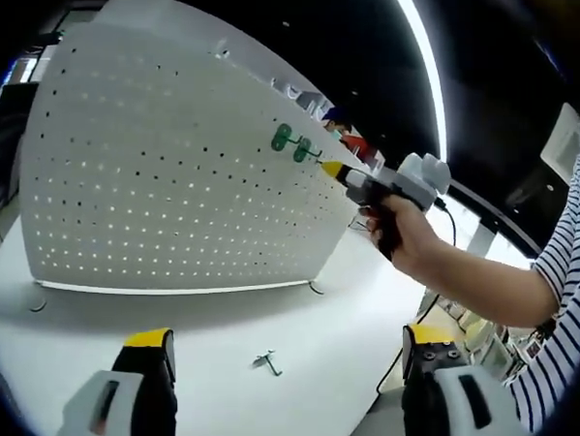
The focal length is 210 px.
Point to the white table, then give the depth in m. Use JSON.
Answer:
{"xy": [345, 311], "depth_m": 0.537}

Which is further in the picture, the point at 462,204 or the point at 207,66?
the point at 462,204

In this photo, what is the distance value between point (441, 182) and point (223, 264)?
377 mm

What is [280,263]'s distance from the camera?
0.463 m

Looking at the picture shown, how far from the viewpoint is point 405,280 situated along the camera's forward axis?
4.005 ft

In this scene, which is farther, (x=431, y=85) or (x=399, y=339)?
(x=431, y=85)

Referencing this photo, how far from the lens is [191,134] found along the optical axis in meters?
0.218

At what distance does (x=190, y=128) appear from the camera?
213mm

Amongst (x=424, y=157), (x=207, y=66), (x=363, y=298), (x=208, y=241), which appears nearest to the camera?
(x=207, y=66)

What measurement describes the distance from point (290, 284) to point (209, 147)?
1.383ft

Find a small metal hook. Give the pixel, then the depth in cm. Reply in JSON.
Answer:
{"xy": [264, 359], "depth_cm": 27.7}

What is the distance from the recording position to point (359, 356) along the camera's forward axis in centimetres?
37.4

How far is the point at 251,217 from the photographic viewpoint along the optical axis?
1.133ft

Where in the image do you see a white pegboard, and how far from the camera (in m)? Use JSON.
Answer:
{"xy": [169, 184], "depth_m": 0.231}

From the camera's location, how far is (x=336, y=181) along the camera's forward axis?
441 millimetres

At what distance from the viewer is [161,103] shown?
173mm

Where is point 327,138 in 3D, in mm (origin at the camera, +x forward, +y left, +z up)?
(359, -70, 150)

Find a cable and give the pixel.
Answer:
(390,370)

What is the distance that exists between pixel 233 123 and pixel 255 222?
174 mm

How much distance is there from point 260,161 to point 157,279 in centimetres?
25.7

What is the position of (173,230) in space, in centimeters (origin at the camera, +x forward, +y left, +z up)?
(26.3, 16.8, -1.5)
